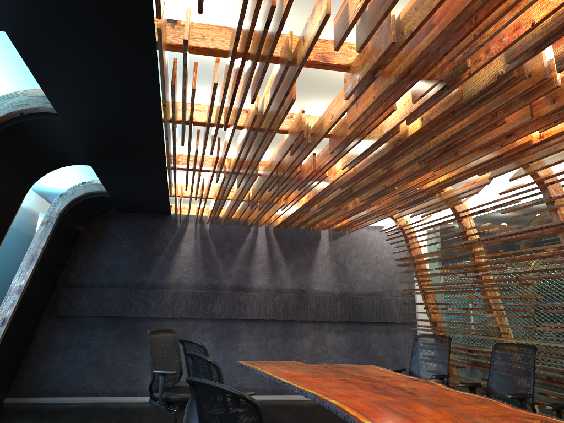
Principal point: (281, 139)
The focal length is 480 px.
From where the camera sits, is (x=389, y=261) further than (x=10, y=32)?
Yes

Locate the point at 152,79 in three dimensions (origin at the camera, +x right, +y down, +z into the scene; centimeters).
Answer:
(-92, -42, 343)

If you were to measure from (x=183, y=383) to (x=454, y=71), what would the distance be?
7.30 m

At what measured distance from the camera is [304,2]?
11.2 ft

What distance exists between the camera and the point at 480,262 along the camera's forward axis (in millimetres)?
5855

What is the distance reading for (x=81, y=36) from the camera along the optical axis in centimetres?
290

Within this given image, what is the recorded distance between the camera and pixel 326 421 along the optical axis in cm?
688

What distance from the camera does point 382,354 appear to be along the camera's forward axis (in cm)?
887

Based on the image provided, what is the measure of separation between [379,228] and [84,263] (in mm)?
5524

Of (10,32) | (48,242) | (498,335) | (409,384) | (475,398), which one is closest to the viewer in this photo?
(10,32)

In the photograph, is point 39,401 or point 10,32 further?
point 39,401

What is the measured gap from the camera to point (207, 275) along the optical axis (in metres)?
8.70

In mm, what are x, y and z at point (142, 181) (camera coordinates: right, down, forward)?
(-1831, 557, 6334)

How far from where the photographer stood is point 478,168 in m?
4.92

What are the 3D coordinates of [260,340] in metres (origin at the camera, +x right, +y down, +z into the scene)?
(-0.38, 3.56, 8.53)

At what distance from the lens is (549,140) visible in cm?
408

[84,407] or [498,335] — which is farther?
[84,407]

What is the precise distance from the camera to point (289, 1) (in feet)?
7.54

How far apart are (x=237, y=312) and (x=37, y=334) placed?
3.26 meters

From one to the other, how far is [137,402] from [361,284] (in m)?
4.34

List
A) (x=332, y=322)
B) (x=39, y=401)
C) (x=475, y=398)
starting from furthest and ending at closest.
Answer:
(x=332, y=322)
(x=39, y=401)
(x=475, y=398)

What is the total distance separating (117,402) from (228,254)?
9.57 feet

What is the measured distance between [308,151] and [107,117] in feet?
5.97
